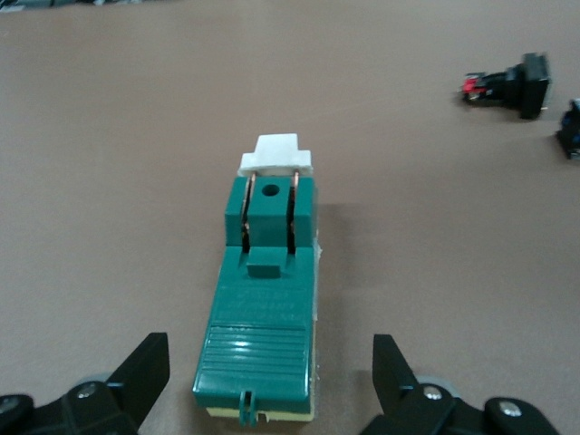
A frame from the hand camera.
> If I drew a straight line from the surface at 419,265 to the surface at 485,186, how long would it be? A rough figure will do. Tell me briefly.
I get 9 cm.
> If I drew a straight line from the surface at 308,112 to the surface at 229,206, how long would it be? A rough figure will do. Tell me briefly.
I get 17 cm.
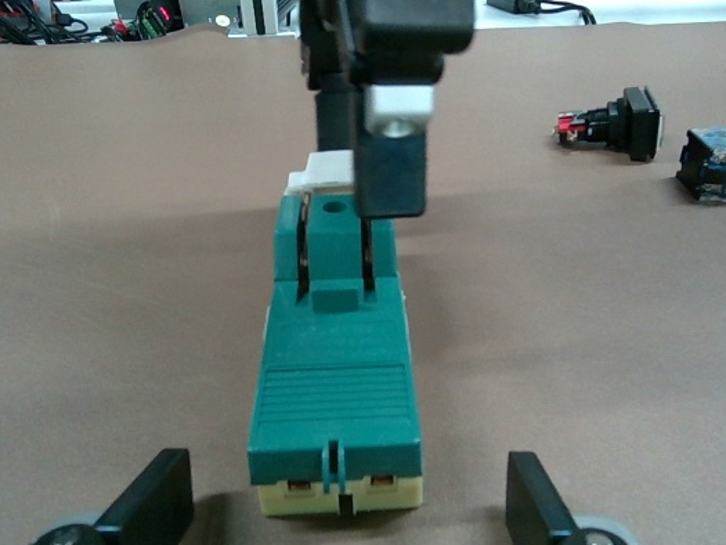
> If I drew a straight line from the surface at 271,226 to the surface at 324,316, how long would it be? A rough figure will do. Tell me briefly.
I get 12 cm.
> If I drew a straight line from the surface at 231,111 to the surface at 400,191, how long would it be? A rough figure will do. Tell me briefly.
I get 32 cm.
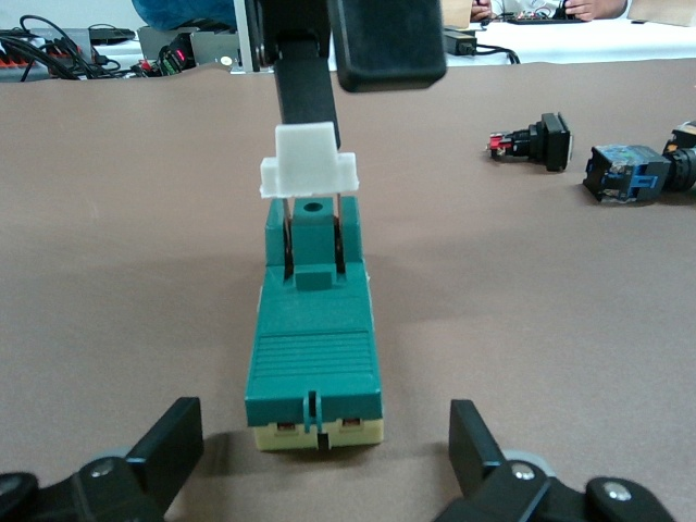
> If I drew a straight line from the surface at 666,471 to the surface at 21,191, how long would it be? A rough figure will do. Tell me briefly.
I get 41 cm.
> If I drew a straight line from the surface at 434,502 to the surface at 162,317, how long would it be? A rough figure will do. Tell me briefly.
I get 15 cm.
